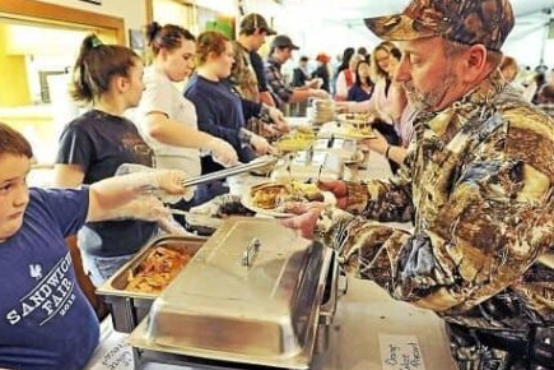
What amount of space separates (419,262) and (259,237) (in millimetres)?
372

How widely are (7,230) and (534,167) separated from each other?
0.90 metres

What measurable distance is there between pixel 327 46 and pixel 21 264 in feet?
51.6

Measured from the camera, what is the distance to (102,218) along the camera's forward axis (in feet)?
4.14

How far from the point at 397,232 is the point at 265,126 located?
2.12 meters

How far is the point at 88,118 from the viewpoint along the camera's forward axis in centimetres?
147

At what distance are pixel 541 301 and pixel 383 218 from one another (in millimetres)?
474

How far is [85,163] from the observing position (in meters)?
1.44

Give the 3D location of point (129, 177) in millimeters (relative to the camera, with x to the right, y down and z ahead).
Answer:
(-372, -18, 1231)

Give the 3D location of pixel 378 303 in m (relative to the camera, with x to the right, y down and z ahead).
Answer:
(0.24, 0.28, 1.18)

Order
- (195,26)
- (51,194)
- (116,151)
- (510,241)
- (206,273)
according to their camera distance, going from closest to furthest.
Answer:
(510,241)
(206,273)
(51,194)
(116,151)
(195,26)

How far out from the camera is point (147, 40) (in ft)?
7.59

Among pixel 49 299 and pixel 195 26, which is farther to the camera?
pixel 195 26

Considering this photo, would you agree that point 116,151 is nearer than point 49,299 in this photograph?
No

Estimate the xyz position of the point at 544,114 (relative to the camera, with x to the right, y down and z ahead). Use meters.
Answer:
(0.46, -0.12, 0.86)

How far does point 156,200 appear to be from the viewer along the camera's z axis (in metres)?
1.36

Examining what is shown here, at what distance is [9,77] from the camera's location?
3012 mm

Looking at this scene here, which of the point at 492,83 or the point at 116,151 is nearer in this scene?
the point at 492,83

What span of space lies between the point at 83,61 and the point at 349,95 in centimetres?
404

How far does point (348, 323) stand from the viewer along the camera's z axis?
1.09 meters

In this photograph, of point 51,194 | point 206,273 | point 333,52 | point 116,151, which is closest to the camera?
point 206,273

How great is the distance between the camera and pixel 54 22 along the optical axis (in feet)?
6.79

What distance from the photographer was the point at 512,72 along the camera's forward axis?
3237 millimetres
